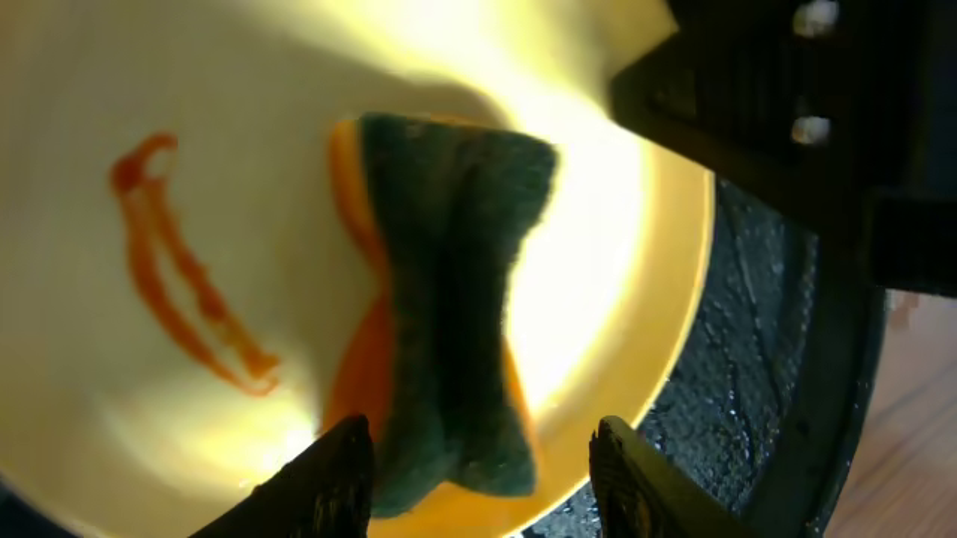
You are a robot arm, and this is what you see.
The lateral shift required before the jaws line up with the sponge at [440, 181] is 0.8 centimeters to the left.
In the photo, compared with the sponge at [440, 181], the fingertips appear lower.
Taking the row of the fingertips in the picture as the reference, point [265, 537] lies below it.
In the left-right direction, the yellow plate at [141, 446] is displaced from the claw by 8.1 centimeters to the left.
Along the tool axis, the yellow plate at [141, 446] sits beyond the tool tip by 1.4 centimeters.
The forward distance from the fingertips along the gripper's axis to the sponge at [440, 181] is 3.0 centimeters.
